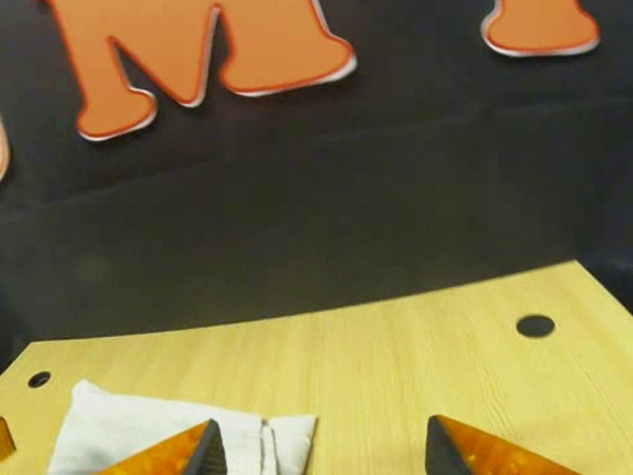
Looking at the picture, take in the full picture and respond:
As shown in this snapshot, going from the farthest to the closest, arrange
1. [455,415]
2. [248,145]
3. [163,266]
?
[163,266], [248,145], [455,415]

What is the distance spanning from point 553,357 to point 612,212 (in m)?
0.30

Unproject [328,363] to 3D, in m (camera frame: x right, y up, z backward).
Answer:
(0.017, -0.201, -0.567)

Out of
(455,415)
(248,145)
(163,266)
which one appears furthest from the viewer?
(163,266)

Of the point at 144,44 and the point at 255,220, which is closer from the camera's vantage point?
the point at 144,44

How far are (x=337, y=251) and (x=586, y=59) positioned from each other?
47.7cm

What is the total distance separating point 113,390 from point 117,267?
23.6cm

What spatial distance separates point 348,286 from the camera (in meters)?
0.66

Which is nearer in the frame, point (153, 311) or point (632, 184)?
point (632, 184)

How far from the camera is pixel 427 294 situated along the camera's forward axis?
0.66 metres

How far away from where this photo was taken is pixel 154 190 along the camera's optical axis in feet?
1.83

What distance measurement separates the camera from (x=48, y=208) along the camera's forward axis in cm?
57.5

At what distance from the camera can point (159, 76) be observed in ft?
1.51

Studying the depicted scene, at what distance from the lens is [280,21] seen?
1.386 ft

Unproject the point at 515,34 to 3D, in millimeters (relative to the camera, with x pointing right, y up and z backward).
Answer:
(243, 282, -418)

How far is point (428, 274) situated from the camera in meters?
0.64

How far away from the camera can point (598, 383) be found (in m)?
0.38

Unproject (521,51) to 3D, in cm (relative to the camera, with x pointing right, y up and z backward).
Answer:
(25.5, 26.2, -43.2)

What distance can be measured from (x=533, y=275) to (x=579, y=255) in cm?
9.7

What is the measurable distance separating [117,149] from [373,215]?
1.213 ft

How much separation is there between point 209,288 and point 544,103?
59.1 centimetres

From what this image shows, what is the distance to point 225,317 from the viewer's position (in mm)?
705

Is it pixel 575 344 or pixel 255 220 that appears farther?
pixel 255 220
